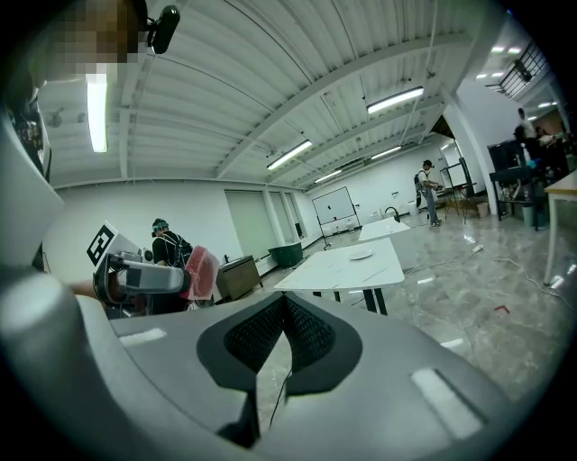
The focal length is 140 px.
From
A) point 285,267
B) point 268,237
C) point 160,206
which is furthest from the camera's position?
point 268,237

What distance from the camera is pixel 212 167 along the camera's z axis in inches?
111.00

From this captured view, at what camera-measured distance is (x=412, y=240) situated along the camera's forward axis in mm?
1485

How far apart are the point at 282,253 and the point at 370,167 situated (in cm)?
470.8

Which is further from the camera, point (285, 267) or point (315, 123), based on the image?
point (285, 267)

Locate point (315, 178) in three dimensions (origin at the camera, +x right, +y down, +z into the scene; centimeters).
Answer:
(110.0, -175.0, 500.4)

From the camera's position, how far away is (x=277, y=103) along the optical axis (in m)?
1.713

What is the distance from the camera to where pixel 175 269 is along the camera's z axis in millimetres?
113

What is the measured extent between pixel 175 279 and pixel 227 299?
2.952 meters

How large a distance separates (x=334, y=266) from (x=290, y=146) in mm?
3146

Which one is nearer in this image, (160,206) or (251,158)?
(160,206)

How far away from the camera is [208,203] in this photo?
293.0 cm

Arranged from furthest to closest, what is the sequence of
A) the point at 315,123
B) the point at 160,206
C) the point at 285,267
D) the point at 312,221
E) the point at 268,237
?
the point at 312,221 > the point at 268,237 > the point at 285,267 > the point at 315,123 > the point at 160,206

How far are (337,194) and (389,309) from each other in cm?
354.1

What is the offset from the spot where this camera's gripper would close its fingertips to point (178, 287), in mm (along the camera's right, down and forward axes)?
(-101, 11, 1)

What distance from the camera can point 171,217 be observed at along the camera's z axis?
7.284ft

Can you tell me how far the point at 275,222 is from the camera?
4.626 meters

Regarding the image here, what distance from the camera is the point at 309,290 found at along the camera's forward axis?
2.216 feet

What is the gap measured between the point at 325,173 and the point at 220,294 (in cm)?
514.5

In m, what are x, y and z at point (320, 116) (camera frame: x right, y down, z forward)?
(0.677, -2.138, 2.240)

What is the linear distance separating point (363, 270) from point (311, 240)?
15.337 feet

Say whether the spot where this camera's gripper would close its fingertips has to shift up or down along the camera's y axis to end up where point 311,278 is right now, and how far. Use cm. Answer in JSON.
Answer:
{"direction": "down", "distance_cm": 28.2}

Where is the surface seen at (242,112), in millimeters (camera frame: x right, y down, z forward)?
(-678, -1724, 1682)

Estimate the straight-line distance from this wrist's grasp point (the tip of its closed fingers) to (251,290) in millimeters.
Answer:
3188

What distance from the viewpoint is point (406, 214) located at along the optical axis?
174.34 inches

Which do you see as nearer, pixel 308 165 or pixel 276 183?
pixel 308 165

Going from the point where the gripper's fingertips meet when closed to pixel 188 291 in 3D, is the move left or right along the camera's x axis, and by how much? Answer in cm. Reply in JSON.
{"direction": "left", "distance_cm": 9.5}
